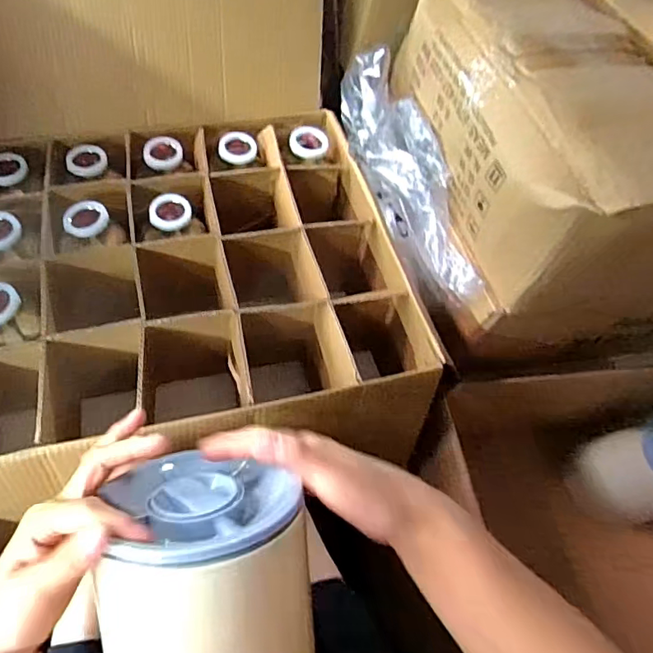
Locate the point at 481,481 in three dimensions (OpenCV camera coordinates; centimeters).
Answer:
(27.1, 27.7, 109.4)

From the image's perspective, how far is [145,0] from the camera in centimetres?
64.3

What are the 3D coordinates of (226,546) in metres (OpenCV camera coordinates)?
(-0.060, 0.122, 0.310)

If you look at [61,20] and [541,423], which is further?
[541,423]

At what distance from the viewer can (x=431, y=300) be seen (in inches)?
31.35

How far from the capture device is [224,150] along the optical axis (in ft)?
2.432

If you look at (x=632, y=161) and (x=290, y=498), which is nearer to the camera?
(x=290, y=498)

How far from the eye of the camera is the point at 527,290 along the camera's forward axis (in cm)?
67.6

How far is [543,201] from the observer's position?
58.4 centimetres

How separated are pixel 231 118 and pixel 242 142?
0.164 ft

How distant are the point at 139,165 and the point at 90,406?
0.368 meters

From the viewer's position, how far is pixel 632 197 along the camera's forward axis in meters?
0.535

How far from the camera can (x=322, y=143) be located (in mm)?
803

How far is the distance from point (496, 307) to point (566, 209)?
0.177 metres

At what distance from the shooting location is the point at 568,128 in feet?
1.917

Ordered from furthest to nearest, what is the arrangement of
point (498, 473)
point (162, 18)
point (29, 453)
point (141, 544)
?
point (498, 473) > point (162, 18) > point (29, 453) > point (141, 544)

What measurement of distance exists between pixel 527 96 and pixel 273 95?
1.177ft

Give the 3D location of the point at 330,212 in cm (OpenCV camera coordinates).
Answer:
(0.0, -18.9, 85.5)

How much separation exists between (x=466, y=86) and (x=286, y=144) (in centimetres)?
27.1

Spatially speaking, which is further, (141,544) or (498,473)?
(498,473)

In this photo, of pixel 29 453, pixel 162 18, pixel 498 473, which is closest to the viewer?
pixel 29 453

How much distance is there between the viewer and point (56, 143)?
2.235ft

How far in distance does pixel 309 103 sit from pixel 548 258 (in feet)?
1.388
